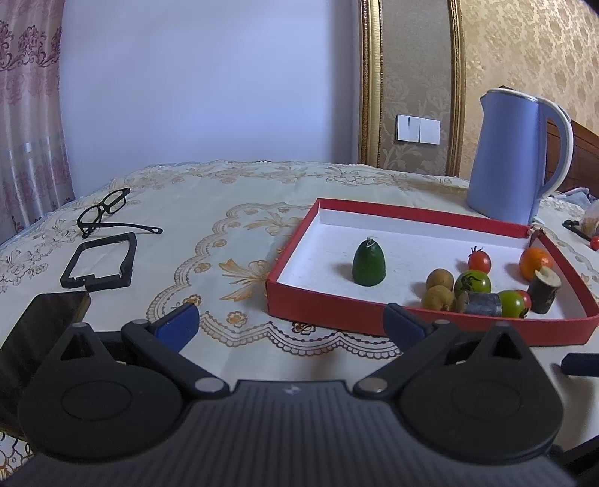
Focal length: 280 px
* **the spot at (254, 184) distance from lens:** 520 mm
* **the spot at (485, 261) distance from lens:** 236 mm
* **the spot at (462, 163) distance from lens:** 917 mm
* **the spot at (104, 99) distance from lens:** 816 mm
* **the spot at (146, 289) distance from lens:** 236 mm
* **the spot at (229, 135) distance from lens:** 922 mm
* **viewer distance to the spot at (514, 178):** 344 mm
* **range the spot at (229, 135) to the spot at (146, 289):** 801 mm
